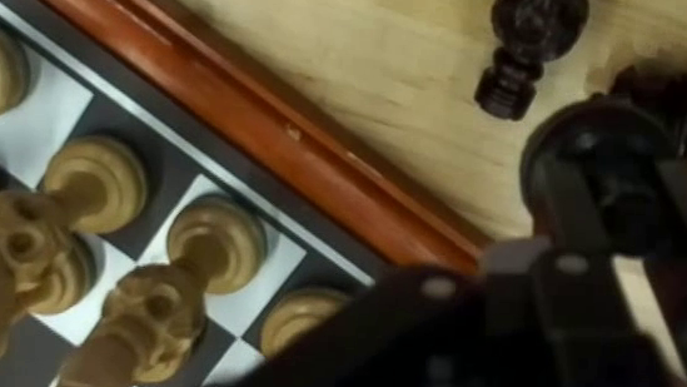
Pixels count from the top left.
Q: Answer this for the image: the point at (x=267, y=158) closer to the camera than the point at (x=544, y=162)? Answer yes or no.
A: no
Q: Answer this for the image: the point at (x=76, y=244) closer to the camera than the point at (x=310, y=358)? Answer yes or no.
A: no
Q: Answer this for the image: the point at (x=99, y=353) closer to the camera than the point at (x=587, y=173)? Answer yes or no.
A: no
Q: What's the distance from my viewpoint to the point at (x=3, y=226)? Round it.
A: 0.27 metres
Q: Straight-line distance, the point at (x=544, y=162) to the point at (x=3, y=226)? Round it.
A: 0.17 metres
